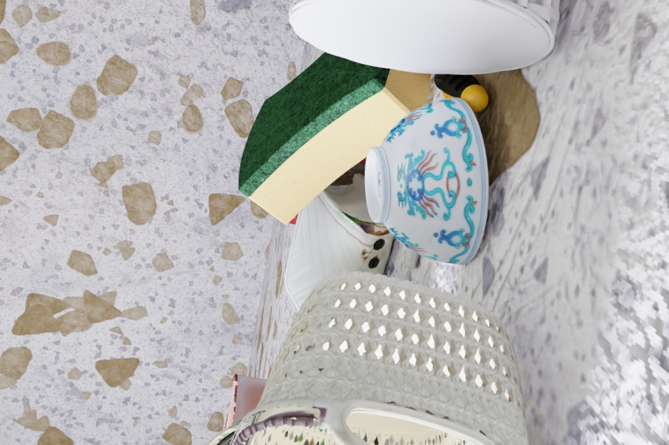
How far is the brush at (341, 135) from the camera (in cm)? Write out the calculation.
Opposite edges: (264, 210), (426, 74)
Physical span across the line of sight: about 25.7 cm
Span in pixels = sqrt((426 - 264)^2 + (210 - 74)^2) = 212 px
Focal length: about 640 px
Depth = focal length * physical span / span in pixels = 640 * 25.7 / 212 = 77.6 cm
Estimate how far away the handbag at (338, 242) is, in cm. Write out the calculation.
Opposite edges: (284, 289), (394, 238)
Physical span across the line of sight: about 15.7 cm
Span in pixels = sqrt((394 - 284)^2 + (289 - 238)^2) = 121 px
Depth = focal length * physical span / span in pixels = 640 * 15.7 / 121 = 83.0 cm
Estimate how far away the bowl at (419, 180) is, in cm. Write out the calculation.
Opposite edges: (452, 97), (452, 264)
Physical span across the line of sight: about 14.3 cm
Span in pixels = 264 - 97 = 167 px
Depth = focal length * physical span / span in pixels = 640 * 14.3 / 167 = 54.8 cm
